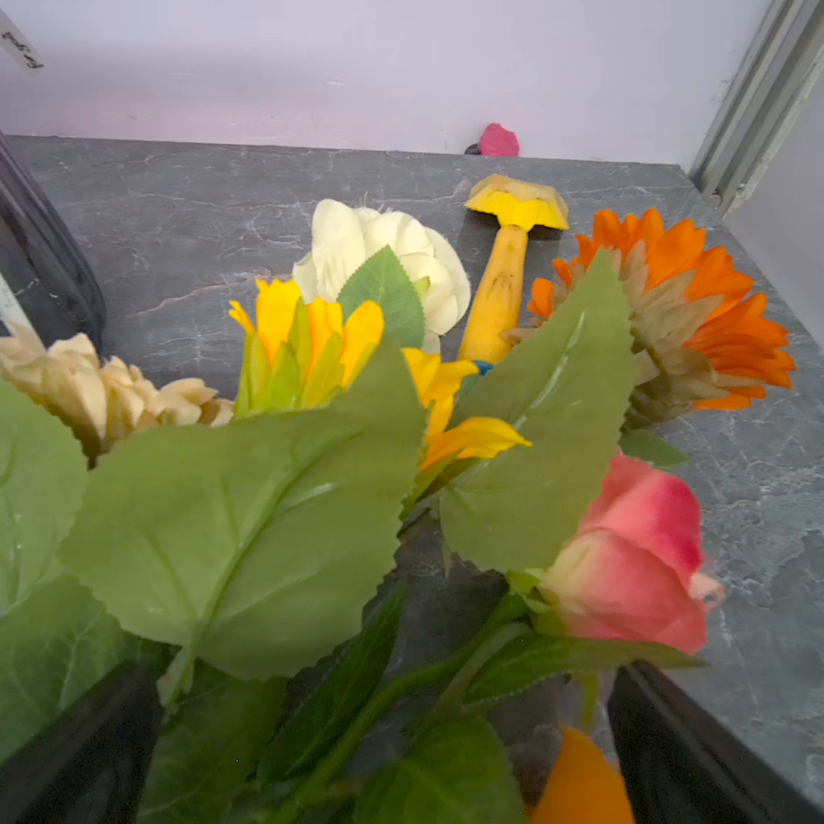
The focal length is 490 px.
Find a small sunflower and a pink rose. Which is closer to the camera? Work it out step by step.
Small sunflower: pixel (711, 359), depth ≈ 16.6 cm
Pink rose: pixel (624, 587), depth ≈ 12.0 cm
Compare the depths: 12.0 < 16.6
Answer: pink rose
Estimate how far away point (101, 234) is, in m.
0.30
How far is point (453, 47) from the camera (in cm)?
33.9
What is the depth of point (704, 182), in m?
0.40
